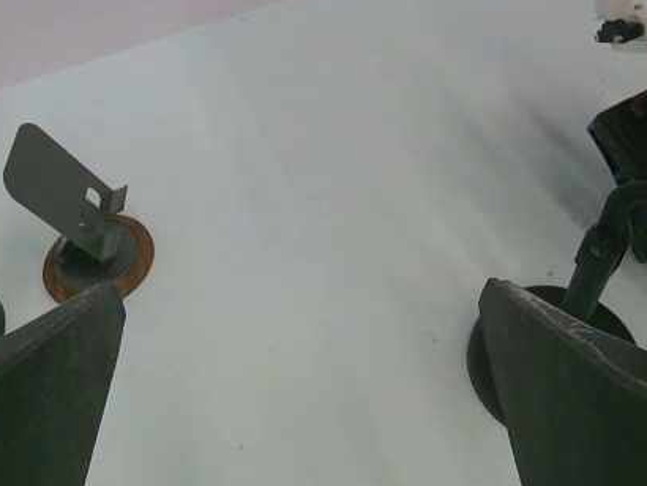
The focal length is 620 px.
<question>Tell me the distance from the viewpoint to pixel x=267, y=455.</question>
<answer>40.9 centimetres</answer>
<question>Pixel x=256, y=157 — depth?</question>
<answer>57.1 centimetres</answer>
<question>Depth estimate for pixel x=38, y=87, please.</question>
<answer>66.6 centimetres</answer>
<question>pixel x=172, y=149 vs pixel x=578, y=264, which is further away</question>
<answer>pixel x=172, y=149</answer>
<question>Compute the depth of pixel x=477, y=221 in camera coordinates.</question>
<answer>50.3 centimetres</answer>
<question>dist pixel x=267, y=455 to pixel x=256, y=157?</question>
<answer>27.4 centimetres</answer>
